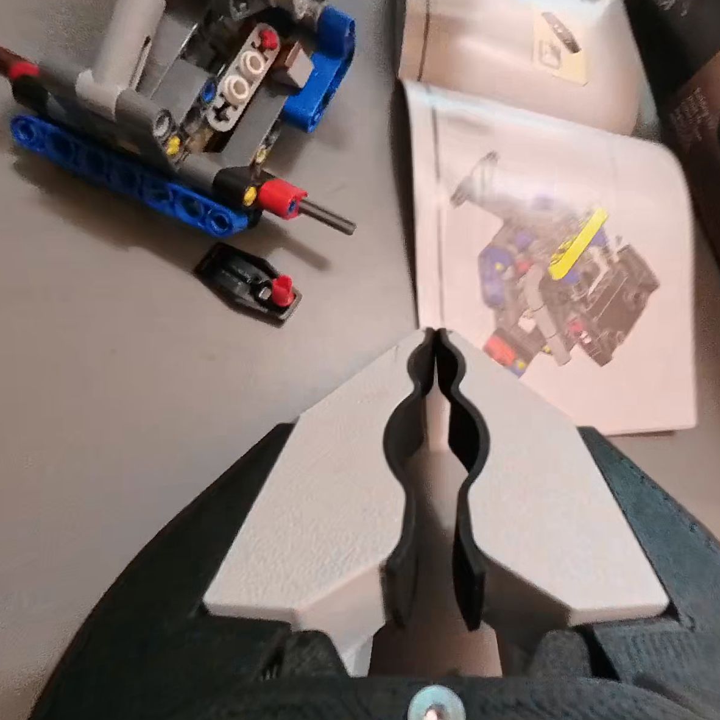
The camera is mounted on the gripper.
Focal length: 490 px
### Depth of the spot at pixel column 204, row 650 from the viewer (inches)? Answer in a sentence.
The spot at pixel column 204, row 650 is at a depth of 2.4 in.

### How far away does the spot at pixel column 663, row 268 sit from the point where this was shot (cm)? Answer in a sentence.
The range from the camera to the spot at pixel column 663, row 268 is 17.0 cm.

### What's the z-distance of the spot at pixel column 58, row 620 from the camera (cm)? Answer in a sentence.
The range from the camera to the spot at pixel column 58, row 620 is 11.8 cm.

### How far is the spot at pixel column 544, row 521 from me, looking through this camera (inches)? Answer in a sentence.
Seen from the camera, the spot at pixel column 544, row 521 lies at a depth of 2.8 in.

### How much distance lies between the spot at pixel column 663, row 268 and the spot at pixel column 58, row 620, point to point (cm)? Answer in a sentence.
The vector from the spot at pixel column 663, row 268 to the spot at pixel column 58, row 620 has a length of 20.8 cm.

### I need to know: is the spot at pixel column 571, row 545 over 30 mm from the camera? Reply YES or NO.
YES

